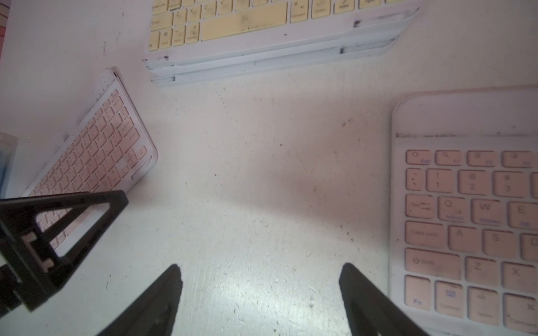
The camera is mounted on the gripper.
(1) How far do I need to slide sideways to line up with the white keyboard at (208,39)?
1. 4.9cm to the right
2. 4.9cm to the left
Solution: 2
(2) In gripper-forward terms, how far away is the white keyboard at (208,39) from the tips?
1. 25.0cm
2. 14.1cm
Solution: 2
(3) Identify whether the end effector should move up or down in the wrist image to point at the white keyboard at (208,39).
1. down
2. up
Solution: 2
